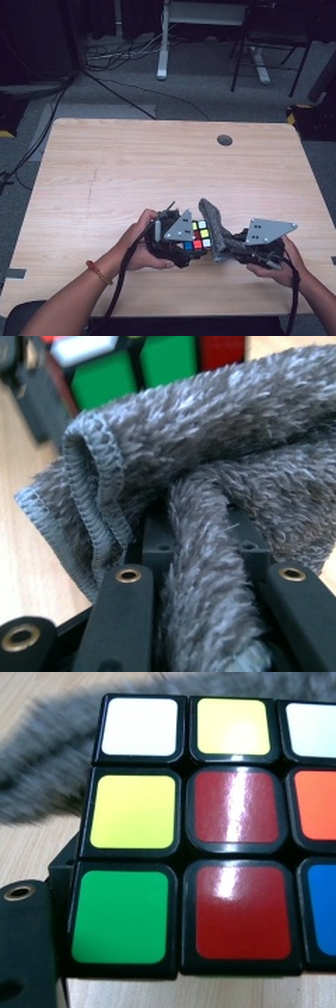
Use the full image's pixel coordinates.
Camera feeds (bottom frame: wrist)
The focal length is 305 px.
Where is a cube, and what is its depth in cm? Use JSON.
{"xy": [235, 831], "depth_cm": 7.4}
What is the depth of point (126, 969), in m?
0.063
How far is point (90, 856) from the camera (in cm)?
7.2
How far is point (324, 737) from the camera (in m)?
0.083
